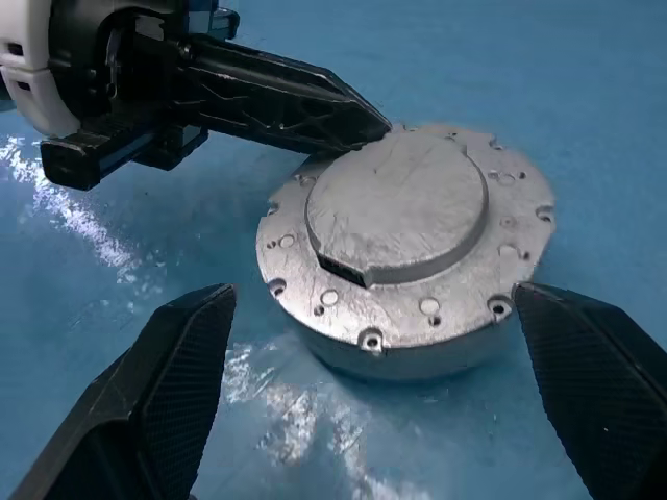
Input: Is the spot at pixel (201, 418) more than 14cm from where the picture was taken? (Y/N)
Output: N
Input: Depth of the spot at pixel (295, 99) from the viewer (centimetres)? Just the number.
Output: 13.6
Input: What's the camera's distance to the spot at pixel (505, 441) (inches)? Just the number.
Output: 4.9
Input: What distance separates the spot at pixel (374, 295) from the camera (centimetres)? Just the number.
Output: 11.5
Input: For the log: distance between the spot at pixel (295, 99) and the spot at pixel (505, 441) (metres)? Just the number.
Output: 0.127
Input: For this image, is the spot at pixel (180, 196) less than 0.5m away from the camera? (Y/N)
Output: Y
